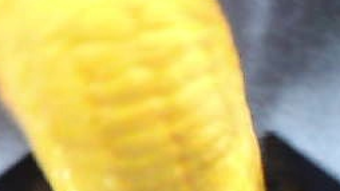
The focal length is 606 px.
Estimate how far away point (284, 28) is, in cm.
14.5
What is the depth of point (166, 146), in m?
0.103
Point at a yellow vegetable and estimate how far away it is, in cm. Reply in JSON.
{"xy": [129, 124], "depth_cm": 10.1}
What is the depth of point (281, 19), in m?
0.144
